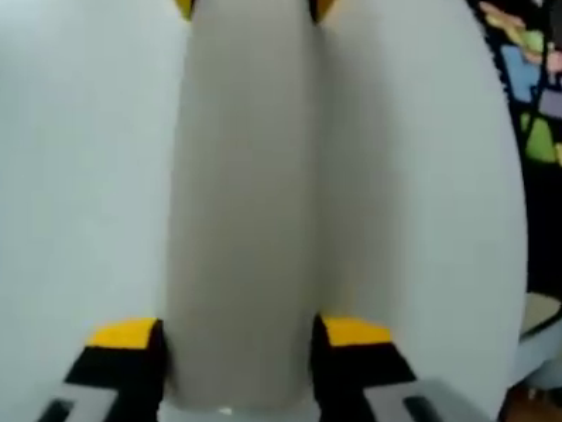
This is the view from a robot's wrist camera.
Q1. Could you estimate how far the spot at pixel [291, 95] is from the camera (cm)?
A1. 10.5 centimeters.

Q2. What's the camera's distance to the spot at pixel [189, 362] (cm)?
A2. 9.2 centimeters.

Q3. Kindly provide the distance between the spot at pixel [37, 244] and the spot at pixel [291, 95]. Report lengths in cm.
A3. 15.4 centimeters.

Q4. Please report the distance between the lens and the spot at pixel [424, 141]. Report lengths in cm.
A4. 14.4 centimeters.

Q5. Find out if the spot at pixel [37, 244] is farther than 20 centimeters from the camera
Return a boolean.
A5. False

Q6. Give me the depth of the spot at pixel [294, 377]. Report lengths in cm.
A6. 9.7 centimeters.

